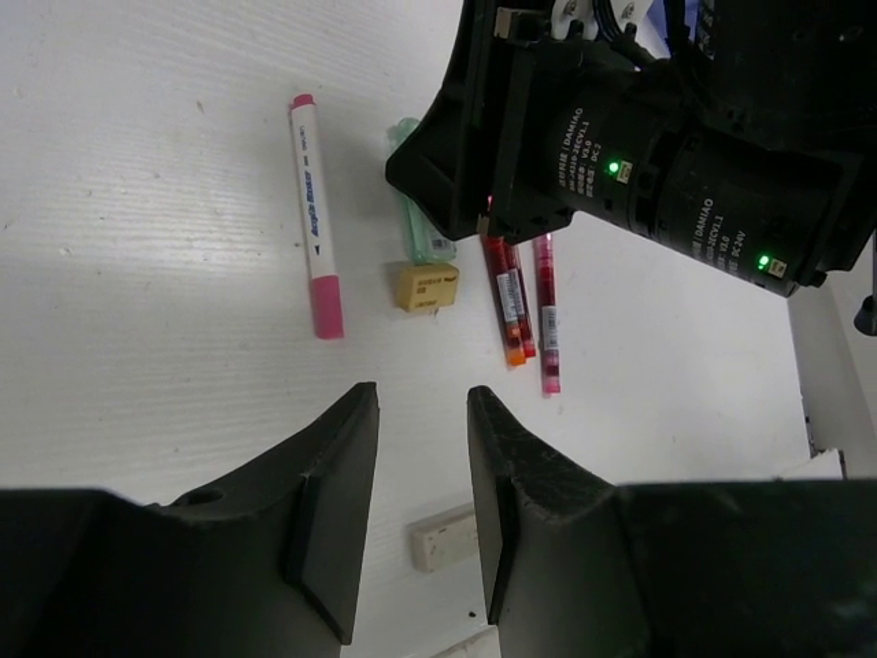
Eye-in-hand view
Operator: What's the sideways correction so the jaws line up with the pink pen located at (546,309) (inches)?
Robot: right: 3.0 inches
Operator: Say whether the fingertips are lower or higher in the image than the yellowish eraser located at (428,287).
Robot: lower
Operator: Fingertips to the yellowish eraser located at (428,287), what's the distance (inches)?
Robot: about 5.6 inches
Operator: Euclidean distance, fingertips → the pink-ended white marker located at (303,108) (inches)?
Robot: about 7.2 inches
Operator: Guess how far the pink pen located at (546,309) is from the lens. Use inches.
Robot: about 14.2 inches
